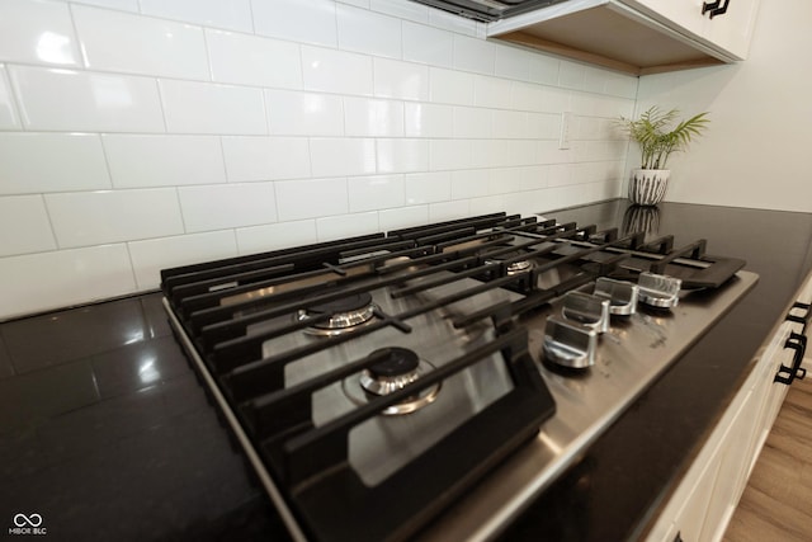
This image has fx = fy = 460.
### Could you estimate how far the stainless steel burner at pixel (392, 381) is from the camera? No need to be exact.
Maybe 39 centimetres.

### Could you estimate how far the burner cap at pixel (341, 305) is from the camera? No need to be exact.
Maybe 53 centimetres.

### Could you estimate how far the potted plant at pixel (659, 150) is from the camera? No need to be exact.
Maybe 139 centimetres.

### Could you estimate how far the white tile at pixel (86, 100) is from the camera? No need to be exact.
Maybe 58 centimetres.

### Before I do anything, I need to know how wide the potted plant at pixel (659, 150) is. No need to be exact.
21 centimetres or so.

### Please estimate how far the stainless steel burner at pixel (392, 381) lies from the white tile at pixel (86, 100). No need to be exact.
Best guess: 53 centimetres.

